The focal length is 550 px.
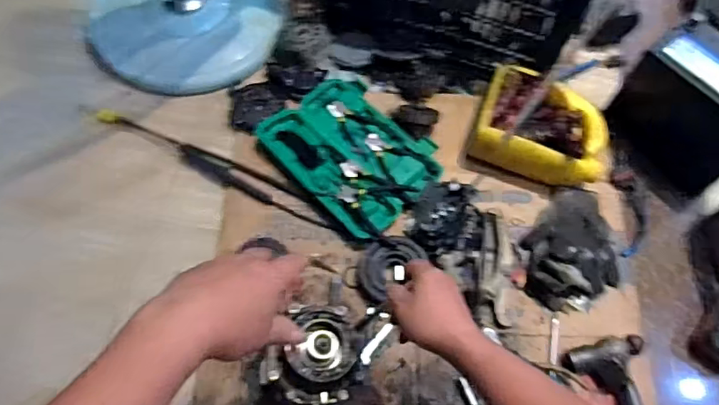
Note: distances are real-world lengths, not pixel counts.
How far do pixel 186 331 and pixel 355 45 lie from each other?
837mm

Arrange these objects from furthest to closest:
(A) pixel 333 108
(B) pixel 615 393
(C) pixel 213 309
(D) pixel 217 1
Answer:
1. (D) pixel 217 1
2. (A) pixel 333 108
3. (B) pixel 615 393
4. (C) pixel 213 309

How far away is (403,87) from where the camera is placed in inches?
41.79

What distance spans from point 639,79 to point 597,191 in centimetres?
24.7

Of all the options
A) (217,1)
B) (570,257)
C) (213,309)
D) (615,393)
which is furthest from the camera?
(217,1)

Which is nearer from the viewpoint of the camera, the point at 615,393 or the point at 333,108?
the point at 615,393

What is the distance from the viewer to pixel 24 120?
3.625 ft

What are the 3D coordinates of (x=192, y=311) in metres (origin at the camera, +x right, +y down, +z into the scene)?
(-0.110, 0.072, 0.360)

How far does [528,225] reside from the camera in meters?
0.946

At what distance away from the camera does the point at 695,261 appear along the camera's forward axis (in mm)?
952

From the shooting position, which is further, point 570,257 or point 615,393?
point 570,257

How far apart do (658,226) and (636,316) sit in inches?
6.61

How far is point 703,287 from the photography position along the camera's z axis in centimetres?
93.7

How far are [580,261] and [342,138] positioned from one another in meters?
0.462

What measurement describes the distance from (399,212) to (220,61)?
477 mm

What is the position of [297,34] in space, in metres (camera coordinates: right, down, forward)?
(-0.121, -0.327, 1.064)

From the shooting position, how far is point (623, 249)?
942 mm

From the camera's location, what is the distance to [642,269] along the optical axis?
0.936 metres

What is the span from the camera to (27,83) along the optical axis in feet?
3.663

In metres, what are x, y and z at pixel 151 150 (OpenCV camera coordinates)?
(-0.371, -0.094, 0.976)

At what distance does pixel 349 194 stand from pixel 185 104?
1.233 ft

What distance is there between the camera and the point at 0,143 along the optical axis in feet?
3.507
